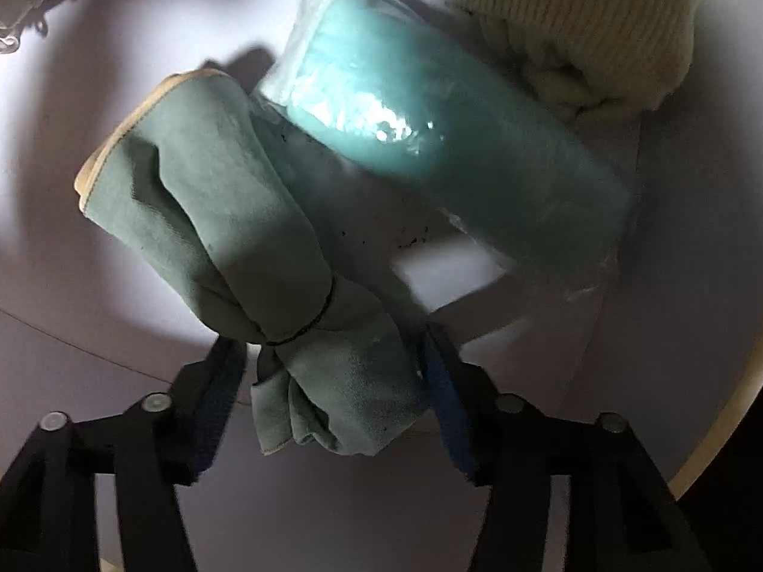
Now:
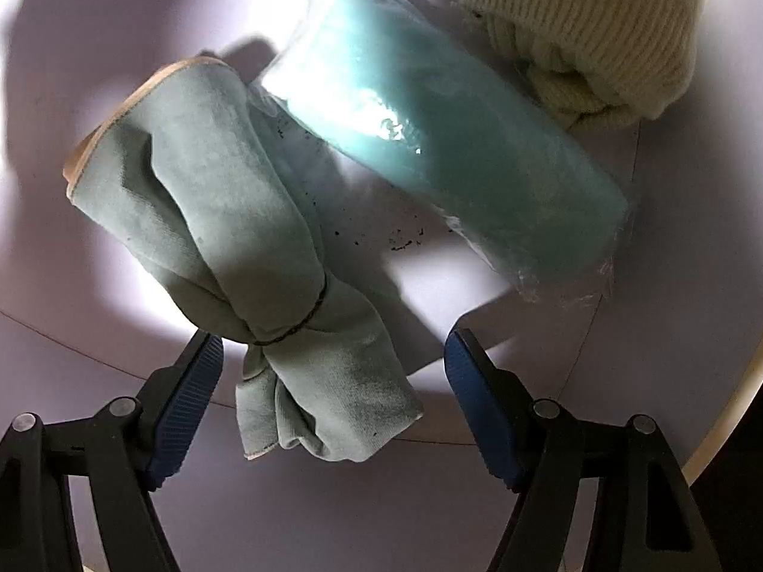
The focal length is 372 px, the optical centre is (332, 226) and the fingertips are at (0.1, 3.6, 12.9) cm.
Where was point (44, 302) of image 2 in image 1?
[62, 310]
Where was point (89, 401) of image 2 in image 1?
[110, 402]
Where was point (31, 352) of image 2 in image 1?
[52, 359]
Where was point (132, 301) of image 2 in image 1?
[148, 307]
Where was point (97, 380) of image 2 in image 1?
[117, 381]
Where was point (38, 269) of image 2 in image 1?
[55, 279]
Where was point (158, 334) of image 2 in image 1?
[174, 337]
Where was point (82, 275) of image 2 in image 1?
[99, 284]
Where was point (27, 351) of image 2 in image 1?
[48, 358]
